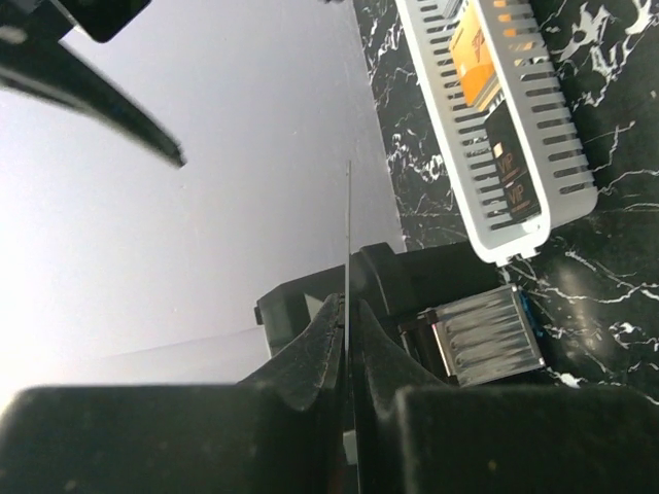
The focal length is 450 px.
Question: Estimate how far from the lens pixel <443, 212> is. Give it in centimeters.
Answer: 47.9cm from the camera.

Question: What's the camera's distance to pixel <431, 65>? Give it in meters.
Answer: The camera is 0.344m from pixel <431, 65>.

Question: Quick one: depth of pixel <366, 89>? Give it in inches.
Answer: Maybe 25.3in.

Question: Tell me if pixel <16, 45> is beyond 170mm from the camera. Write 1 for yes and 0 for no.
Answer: 0

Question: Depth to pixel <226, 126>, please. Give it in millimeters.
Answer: Somewhere near 612mm.

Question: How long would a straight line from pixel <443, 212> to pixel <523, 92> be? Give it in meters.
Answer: Straight line: 0.245m.

